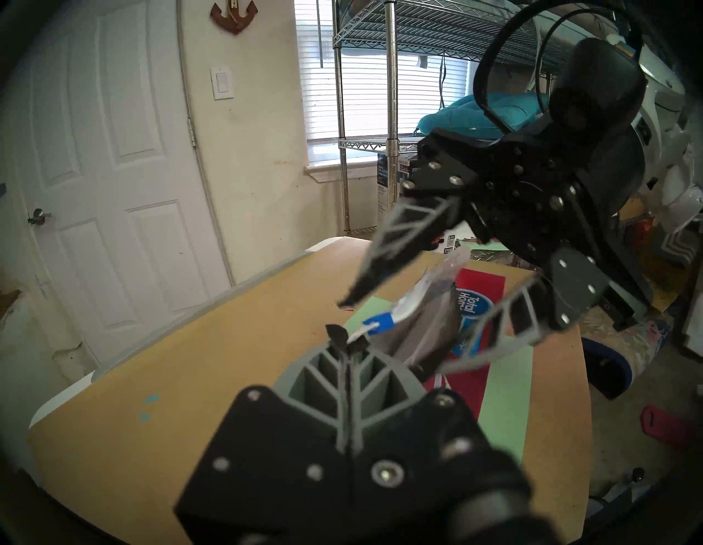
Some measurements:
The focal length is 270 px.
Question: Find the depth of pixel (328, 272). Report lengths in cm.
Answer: 46.9 centimetres

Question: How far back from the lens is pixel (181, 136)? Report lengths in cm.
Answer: 89.9 centimetres

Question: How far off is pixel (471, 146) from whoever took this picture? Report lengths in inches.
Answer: 6.3 inches

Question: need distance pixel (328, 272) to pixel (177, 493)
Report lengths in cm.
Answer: 36.3 centimetres

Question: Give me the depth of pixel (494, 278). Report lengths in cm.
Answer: 42.4 centimetres

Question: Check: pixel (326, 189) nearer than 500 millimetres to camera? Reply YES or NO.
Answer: NO

